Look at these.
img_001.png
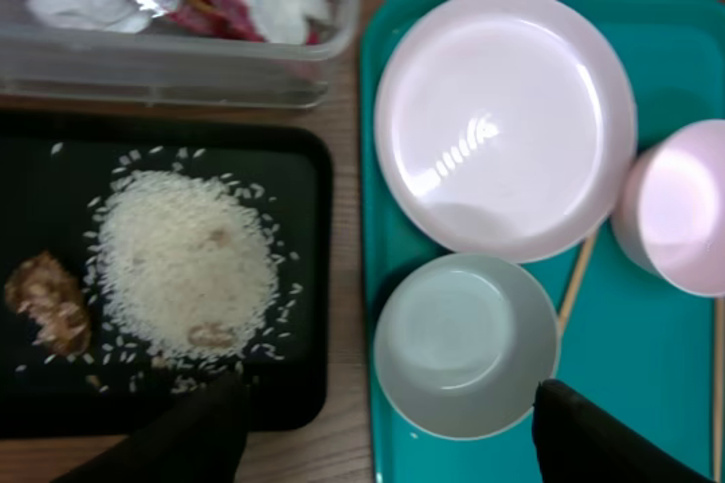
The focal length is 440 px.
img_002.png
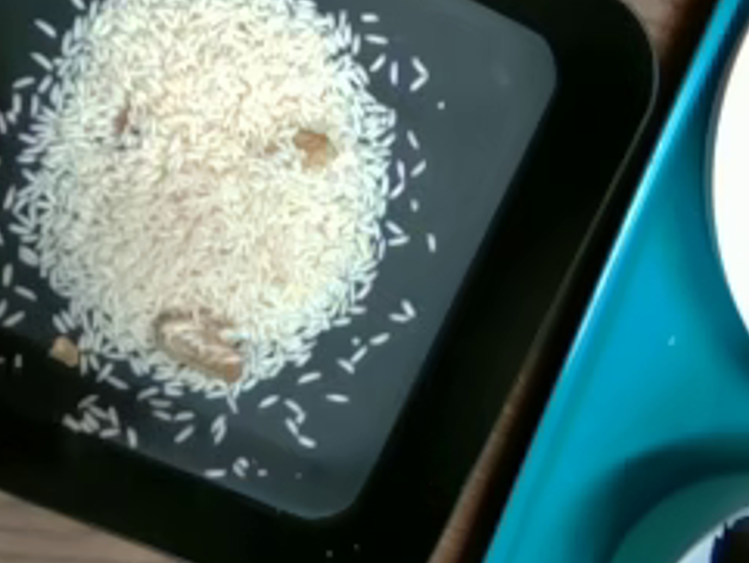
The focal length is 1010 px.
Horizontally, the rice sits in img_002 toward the left.
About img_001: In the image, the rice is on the left.
